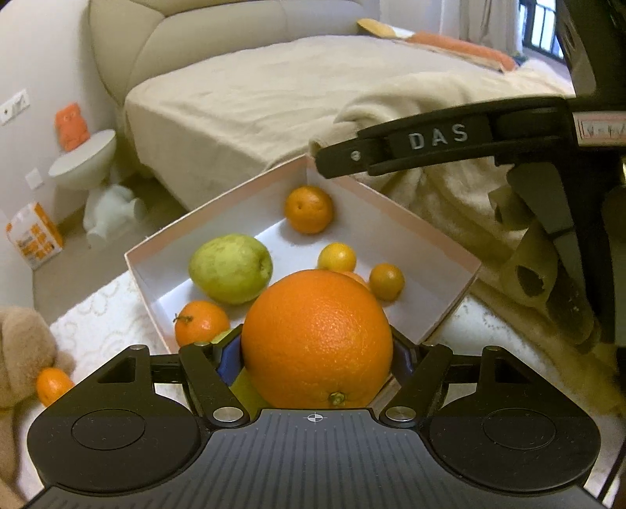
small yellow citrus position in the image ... (337, 257)
